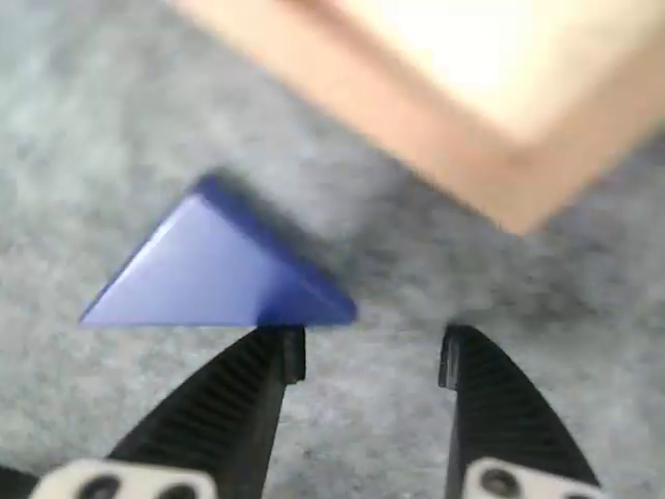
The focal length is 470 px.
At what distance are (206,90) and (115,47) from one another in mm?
20

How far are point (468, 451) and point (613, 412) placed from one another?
0.299ft

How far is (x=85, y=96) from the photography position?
106 mm

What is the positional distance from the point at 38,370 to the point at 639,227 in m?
0.188

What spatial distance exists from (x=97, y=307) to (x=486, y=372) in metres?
0.100

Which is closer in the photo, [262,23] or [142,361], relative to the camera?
[262,23]

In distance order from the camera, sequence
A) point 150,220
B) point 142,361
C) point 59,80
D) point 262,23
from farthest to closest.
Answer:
point 142,361, point 150,220, point 59,80, point 262,23

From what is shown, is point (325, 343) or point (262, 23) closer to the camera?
point (262, 23)

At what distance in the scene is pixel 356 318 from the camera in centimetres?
13.5

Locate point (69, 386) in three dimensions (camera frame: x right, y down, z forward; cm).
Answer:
(-9.2, 5.1, 16.9)

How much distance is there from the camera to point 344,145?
10.8cm

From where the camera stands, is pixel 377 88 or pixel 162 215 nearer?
pixel 377 88

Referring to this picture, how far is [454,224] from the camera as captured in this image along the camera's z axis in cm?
11.4

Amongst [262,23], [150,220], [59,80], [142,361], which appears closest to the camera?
[262,23]

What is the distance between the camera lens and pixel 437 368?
144 mm

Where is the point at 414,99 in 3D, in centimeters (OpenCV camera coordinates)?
(1.7, -2.7, 9.0)

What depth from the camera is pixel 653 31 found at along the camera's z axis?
0.088 m

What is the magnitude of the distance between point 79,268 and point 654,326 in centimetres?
15.9

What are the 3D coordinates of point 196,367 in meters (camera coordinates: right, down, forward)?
(-0.043, 0.041, 0.157)

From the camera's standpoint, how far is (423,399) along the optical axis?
0.503ft

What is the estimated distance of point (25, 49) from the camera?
0.333ft

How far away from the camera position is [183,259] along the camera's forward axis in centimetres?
11.7

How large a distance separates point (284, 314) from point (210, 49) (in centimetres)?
6.7
